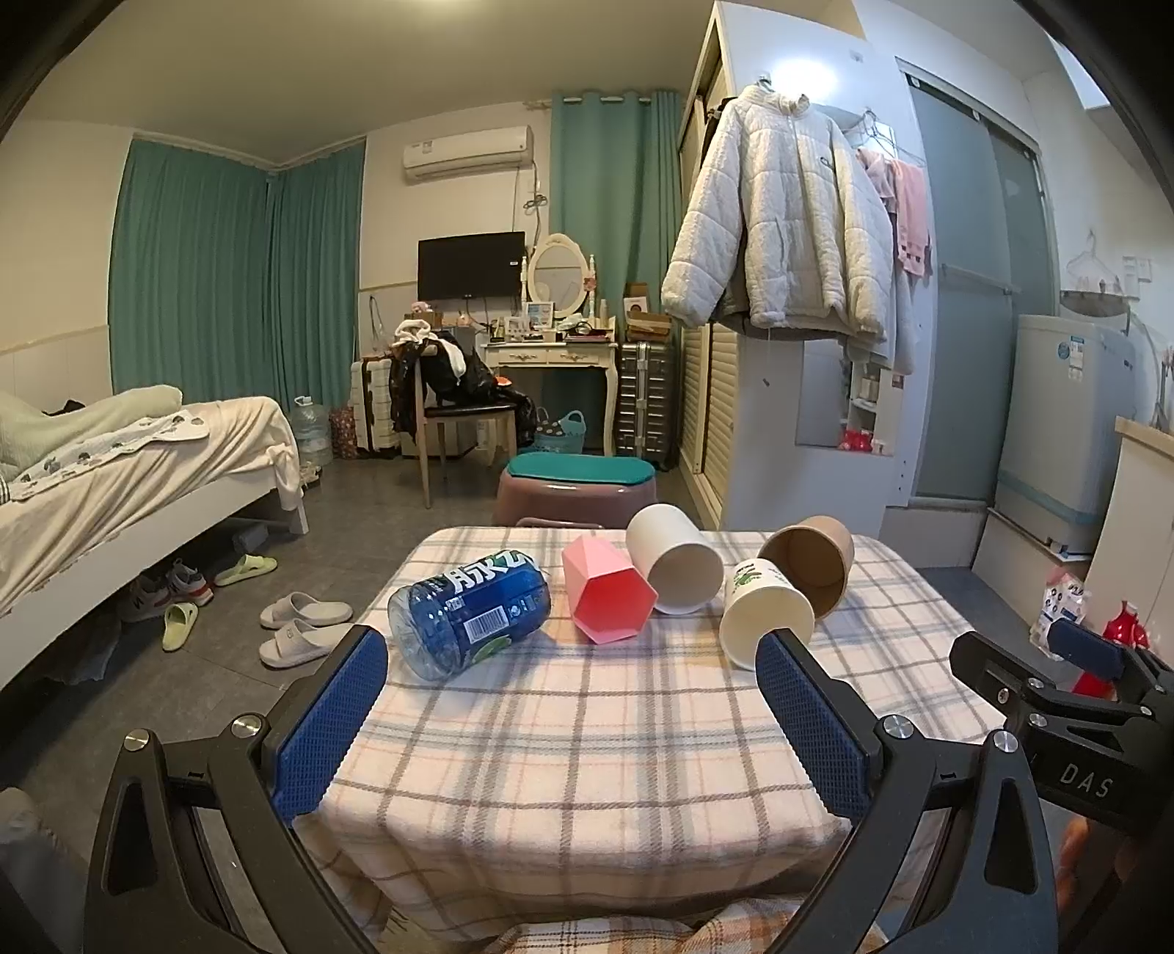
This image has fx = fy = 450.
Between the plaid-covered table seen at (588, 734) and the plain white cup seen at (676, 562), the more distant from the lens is the plain white cup.
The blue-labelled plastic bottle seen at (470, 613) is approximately 6.7 centimeters in width.
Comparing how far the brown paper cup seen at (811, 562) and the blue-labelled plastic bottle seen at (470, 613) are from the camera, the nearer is the blue-labelled plastic bottle.
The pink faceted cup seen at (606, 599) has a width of 6.0 centimeters.
